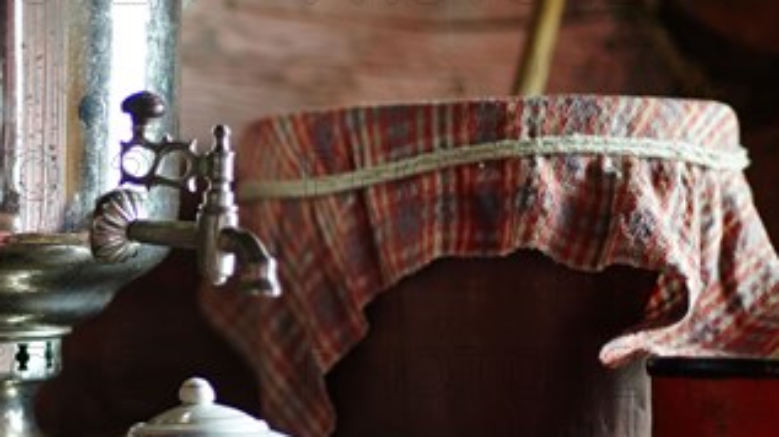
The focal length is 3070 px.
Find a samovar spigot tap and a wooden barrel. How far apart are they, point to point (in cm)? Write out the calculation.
Samovar spigot tap: pixel (180, 175), depth ≈ 179.9 cm
Wooden barrel: pixel (490, 396), depth ≈ 180.2 cm
Gap across the image ≈ 22.3 cm
Depth gap = 180.2 - 179.9 = 0.3 cm
Total distance = √(gap across the image² + depth gap²) = √(22.3² + 0.3²) = 22.3 cm
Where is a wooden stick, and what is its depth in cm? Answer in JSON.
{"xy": [546, 18], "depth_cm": 217.2}
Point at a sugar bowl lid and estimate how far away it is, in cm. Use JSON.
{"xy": [200, 416], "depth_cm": 158.9}
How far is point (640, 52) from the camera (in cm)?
234.3
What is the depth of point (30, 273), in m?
1.709
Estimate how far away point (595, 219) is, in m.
1.764
